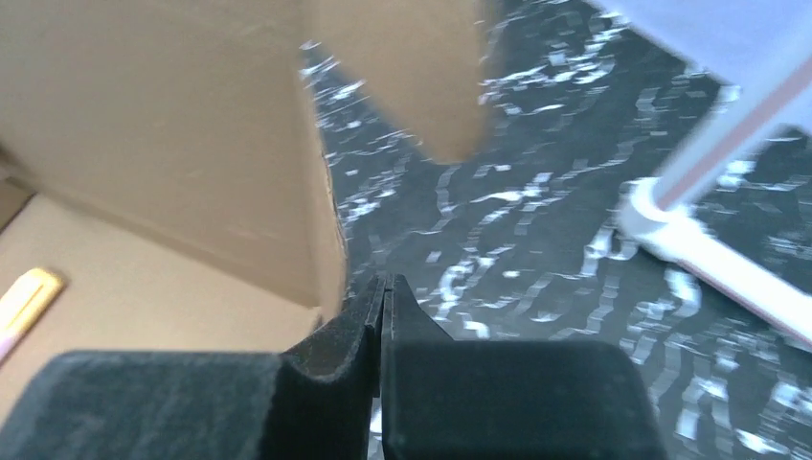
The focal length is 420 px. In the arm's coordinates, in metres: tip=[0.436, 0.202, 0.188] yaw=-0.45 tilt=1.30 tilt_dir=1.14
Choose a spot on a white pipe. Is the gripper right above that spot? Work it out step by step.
White pipe: at (732, 133)
Where the gripper would land: (412, 353)
Gap right in the image: about 0.159 m
Gap up in the image: about 0.073 m
Image right, in the arm's axes = (cos(yaw), sin(yaw)) = (cos(-0.45), sin(-0.45)) = (0.900, -0.435)
Image up, in the arm's axes = (-sin(yaw), cos(yaw)) = (0.435, 0.900)
Move = gap right * image right + gap up * image up = 0.159 * (0.900, -0.435) + 0.073 * (0.435, 0.900) = (0.175, -0.003) m
Goal = tip + move = (0.436, 0.202) + (0.175, -0.003) = (0.611, 0.199) m
Distance to move = sqrt(0.175^2 + (-0.003)^2) = 0.175 m
Lined up (within 0.02 m)? 0.175 >= 0.02, so no
